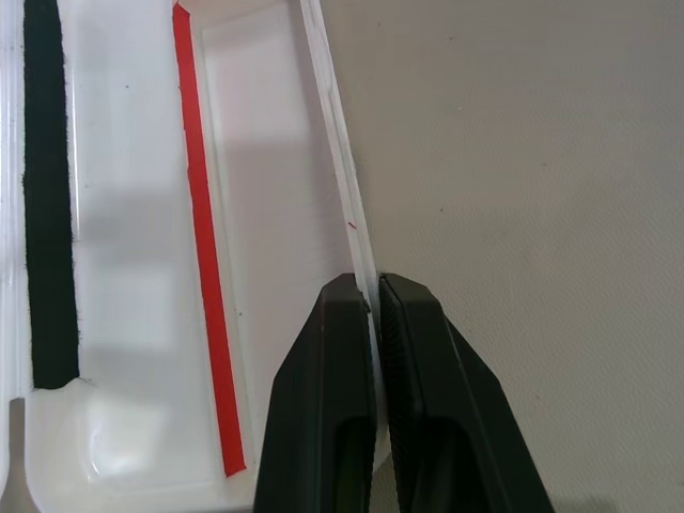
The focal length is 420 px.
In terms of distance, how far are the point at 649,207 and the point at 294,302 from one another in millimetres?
88

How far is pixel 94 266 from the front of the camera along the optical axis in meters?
0.117

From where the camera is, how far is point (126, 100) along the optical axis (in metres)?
0.126

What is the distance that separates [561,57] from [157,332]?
127 mm

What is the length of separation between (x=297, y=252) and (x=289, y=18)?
72mm

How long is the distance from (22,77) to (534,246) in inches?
6.21

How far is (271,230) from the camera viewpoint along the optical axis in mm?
113

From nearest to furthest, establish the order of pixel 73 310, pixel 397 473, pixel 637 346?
pixel 397 473
pixel 637 346
pixel 73 310

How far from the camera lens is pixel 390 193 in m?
0.110

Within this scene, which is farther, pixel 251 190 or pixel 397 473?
pixel 251 190

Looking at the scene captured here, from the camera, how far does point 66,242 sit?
12.0cm

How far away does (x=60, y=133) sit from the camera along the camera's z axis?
0.127 metres

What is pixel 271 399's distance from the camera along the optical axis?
6.3 cm

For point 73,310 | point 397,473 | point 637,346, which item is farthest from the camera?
point 73,310

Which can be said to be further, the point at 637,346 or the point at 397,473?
the point at 637,346

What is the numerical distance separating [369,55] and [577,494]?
12.0 cm

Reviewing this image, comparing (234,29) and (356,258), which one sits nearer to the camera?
(356,258)

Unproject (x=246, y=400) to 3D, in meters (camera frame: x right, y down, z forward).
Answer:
(-0.023, 0.035, 0.103)

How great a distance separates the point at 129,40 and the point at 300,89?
0.195 feet

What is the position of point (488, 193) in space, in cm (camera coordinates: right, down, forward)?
(3.7, -1.6, 10.5)

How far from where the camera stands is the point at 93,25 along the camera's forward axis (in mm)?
133

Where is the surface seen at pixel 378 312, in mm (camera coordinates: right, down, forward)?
(8, 11, 88)

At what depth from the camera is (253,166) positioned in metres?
0.118
